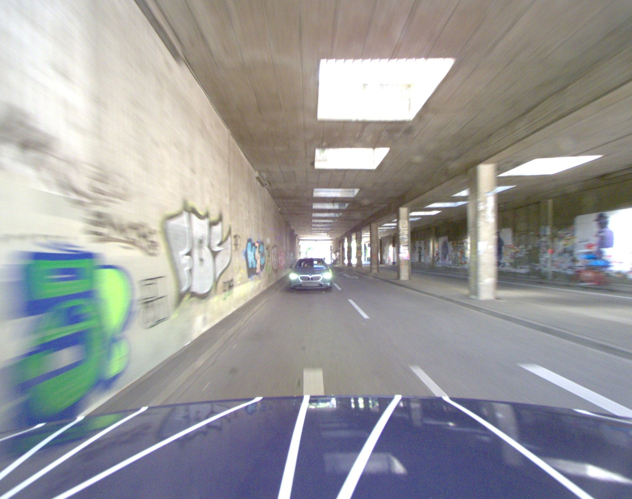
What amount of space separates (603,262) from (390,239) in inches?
1399

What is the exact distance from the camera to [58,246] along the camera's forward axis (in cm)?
223

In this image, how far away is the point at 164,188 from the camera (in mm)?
3975

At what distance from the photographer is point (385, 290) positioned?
1295 centimetres

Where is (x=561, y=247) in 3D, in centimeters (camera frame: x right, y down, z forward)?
(1302, -5, 1491)

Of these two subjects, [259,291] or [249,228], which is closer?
[249,228]

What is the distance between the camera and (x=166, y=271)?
155 inches

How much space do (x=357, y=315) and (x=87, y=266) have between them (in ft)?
20.9

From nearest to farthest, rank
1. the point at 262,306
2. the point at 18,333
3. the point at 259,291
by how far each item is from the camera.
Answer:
the point at 18,333
the point at 262,306
the point at 259,291

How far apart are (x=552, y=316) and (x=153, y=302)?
8.56m

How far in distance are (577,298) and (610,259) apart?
7.13 feet

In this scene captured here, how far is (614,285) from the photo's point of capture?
10563 mm

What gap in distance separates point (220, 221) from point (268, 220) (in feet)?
24.2

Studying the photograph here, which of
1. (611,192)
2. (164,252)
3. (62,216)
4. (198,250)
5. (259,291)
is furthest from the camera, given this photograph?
(611,192)

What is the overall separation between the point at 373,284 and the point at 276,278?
5.79m

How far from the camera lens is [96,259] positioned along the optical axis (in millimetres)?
2641

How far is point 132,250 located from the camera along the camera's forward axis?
10.5 ft

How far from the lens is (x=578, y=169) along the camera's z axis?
10771mm

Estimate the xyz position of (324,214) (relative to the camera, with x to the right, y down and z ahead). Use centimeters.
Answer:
(56, -263, 2085)

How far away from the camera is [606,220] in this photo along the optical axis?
41.7 feet

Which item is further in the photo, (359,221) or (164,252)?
(359,221)

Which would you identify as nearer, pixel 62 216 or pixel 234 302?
pixel 62 216

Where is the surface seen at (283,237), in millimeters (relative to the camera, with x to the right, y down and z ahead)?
(-2619, -928, 20895)
